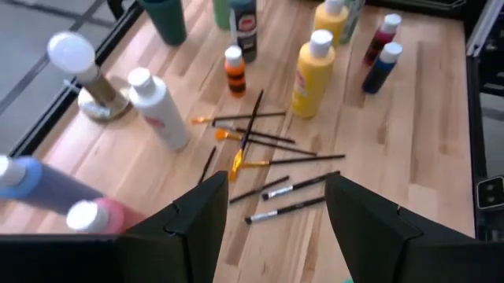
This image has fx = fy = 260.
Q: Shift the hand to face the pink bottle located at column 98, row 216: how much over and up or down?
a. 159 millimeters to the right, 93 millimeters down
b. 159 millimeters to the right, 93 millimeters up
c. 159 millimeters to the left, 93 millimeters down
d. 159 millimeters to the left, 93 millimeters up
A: c. 159 millimeters to the left, 93 millimeters down
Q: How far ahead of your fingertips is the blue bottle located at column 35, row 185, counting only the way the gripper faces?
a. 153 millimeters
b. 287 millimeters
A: a. 153 millimeters
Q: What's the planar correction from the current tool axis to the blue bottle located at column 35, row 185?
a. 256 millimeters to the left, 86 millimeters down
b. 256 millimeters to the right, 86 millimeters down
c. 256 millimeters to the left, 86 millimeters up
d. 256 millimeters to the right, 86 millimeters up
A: a. 256 millimeters to the left, 86 millimeters down
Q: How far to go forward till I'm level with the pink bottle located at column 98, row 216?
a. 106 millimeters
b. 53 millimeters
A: a. 106 millimeters
